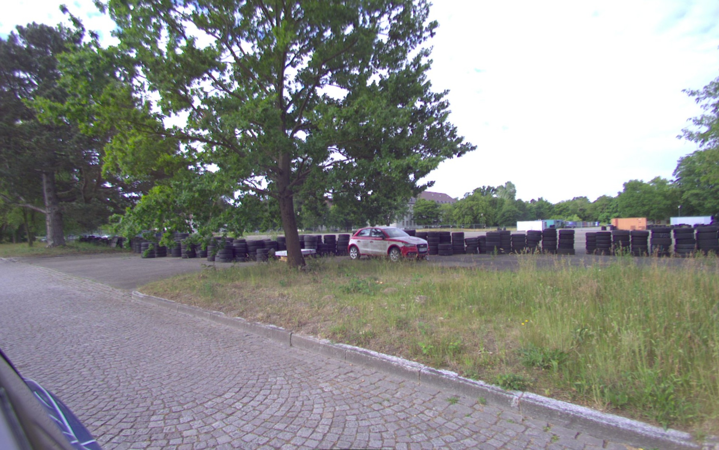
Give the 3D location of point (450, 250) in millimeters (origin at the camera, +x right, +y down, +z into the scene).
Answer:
(4496, 1209, 17449)

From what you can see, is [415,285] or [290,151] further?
[290,151]

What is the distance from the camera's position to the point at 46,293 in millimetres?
9792

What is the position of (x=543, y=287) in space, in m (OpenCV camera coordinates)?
(2.91, 0.95, 5.73)

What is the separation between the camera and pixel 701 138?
7.44 metres

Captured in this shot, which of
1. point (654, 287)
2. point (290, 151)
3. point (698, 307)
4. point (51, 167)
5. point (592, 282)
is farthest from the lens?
point (51, 167)

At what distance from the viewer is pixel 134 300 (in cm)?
828

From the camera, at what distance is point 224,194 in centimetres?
772

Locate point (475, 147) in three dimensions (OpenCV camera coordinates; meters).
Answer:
(3.14, -1.91, 9.70)

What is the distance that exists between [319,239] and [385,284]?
1138cm

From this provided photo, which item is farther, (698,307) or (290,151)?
(290,151)

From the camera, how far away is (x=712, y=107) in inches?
301

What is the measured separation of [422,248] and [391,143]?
7.58 metres

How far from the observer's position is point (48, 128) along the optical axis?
25853 millimetres

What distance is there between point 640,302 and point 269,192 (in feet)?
34.6

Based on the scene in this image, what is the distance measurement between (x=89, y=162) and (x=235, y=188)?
69.6ft

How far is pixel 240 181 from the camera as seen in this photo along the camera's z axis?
845 cm

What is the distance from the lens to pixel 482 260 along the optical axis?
15.3 metres

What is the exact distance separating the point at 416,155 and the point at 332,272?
4.01m

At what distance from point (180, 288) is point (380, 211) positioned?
7.24 m

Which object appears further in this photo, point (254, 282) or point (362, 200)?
point (362, 200)

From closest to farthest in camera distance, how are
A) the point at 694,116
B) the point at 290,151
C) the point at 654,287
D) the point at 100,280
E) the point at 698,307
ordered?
the point at 698,307, the point at 654,287, the point at 694,116, the point at 290,151, the point at 100,280

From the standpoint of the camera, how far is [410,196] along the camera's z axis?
27.5ft
